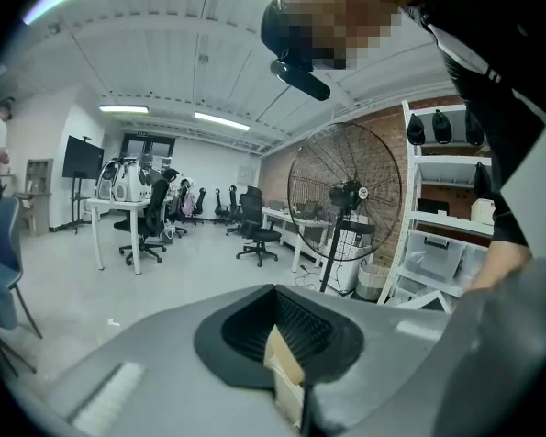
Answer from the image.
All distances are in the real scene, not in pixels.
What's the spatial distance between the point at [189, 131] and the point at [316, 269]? 4.73 m.
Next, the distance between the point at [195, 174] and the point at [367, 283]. 4.56 m.
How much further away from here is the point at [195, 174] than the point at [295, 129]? 0.57 m.
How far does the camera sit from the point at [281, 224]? 3.32 m.
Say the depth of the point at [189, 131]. 3.28 m.
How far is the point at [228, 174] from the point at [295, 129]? 2.41 m.
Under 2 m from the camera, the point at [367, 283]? Yep.
